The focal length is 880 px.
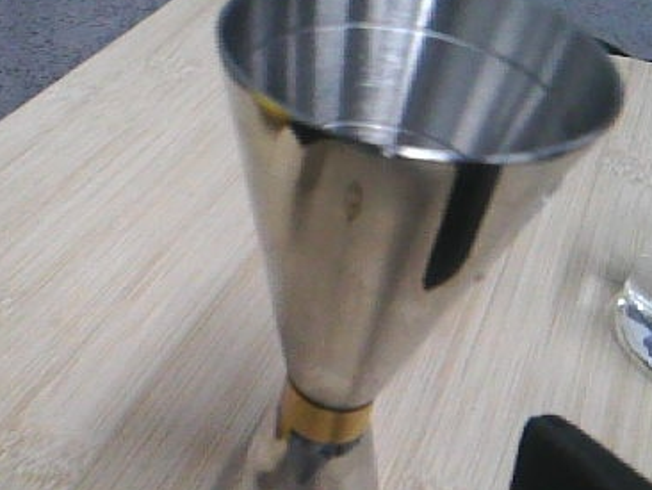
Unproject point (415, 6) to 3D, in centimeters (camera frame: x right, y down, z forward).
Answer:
(1.2, -3.1, 11.5)

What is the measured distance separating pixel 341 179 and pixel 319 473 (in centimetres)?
7.0

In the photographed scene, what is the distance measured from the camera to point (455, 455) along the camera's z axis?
20.6 cm

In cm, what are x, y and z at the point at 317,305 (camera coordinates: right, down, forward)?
(-0.1, 0.8, 11.1)

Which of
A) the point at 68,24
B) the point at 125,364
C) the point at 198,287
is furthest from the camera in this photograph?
the point at 68,24

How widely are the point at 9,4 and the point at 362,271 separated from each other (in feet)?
1.056

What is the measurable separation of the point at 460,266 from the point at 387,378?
0.032 m

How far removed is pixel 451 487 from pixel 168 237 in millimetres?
102

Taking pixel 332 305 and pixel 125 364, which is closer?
pixel 332 305

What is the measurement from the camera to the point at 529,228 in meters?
0.277

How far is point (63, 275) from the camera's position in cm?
22.8

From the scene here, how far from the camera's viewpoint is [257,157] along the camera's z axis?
99 mm

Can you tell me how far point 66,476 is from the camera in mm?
183

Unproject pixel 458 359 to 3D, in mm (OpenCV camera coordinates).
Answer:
(33, 29, 230)

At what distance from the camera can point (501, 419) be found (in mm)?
217

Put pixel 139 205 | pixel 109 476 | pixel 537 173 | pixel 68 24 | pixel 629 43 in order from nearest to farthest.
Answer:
pixel 537 173
pixel 109 476
pixel 139 205
pixel 68 24
pixel 629 43

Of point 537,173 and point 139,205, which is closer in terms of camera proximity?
point 537,173

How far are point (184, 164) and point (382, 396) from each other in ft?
0.339

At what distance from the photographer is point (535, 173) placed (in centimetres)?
9.0

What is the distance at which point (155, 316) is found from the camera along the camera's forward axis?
222 mm

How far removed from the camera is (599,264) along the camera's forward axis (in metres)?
0.269
